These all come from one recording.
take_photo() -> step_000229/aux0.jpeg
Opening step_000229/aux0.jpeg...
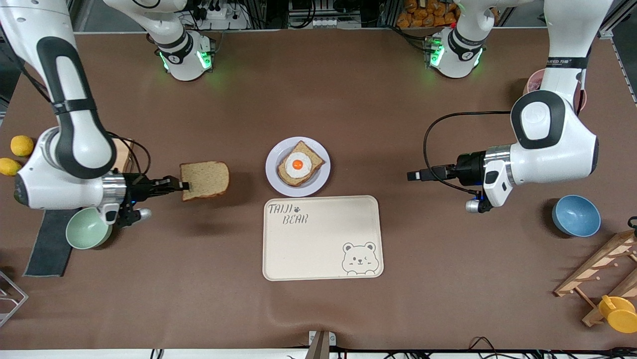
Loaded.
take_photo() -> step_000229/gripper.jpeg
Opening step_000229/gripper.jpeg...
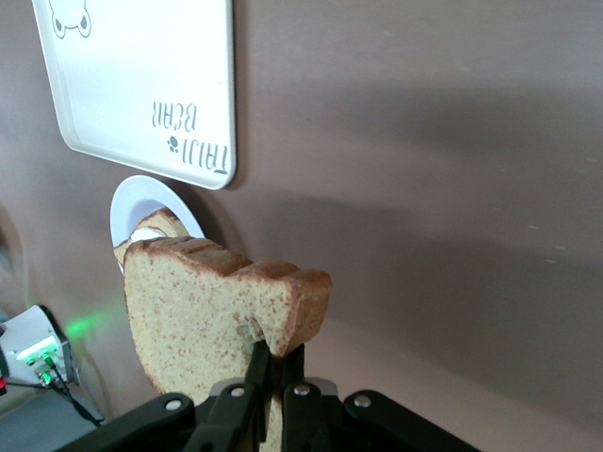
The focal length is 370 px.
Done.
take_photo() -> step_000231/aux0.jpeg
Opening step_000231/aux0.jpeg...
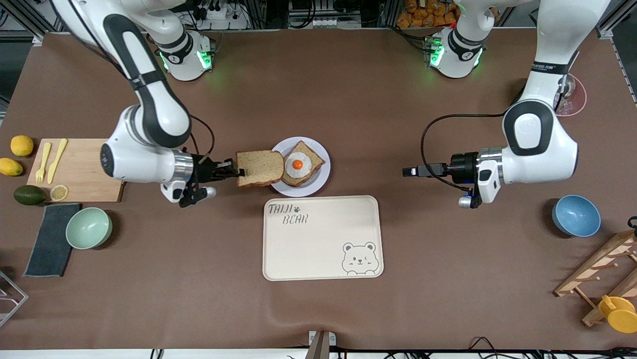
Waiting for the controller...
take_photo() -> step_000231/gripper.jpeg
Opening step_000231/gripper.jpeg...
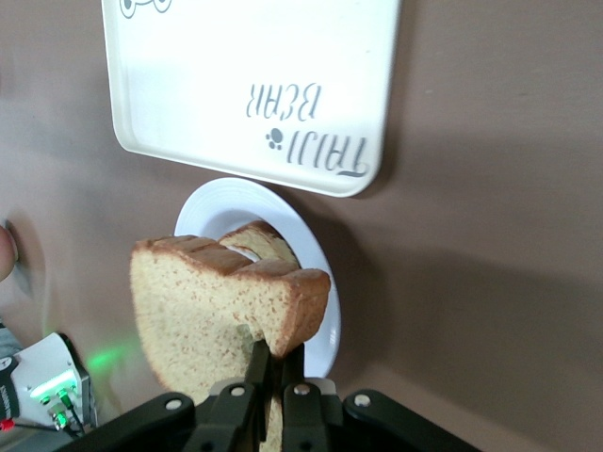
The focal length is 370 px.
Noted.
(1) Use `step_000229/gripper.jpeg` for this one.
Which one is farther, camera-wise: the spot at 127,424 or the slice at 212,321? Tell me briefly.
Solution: The slice at 212,321 is further away.
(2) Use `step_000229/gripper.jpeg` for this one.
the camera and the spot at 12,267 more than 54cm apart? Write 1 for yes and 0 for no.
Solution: 1
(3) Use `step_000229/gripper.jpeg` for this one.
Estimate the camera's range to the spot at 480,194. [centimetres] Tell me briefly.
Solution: It's roughly 24.7cm from the lens.
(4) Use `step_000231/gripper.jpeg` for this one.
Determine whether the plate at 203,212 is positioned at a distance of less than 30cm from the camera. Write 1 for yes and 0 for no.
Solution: 0
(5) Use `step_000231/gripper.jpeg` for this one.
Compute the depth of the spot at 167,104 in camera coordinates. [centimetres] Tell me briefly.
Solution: I'd say 41.2cm.
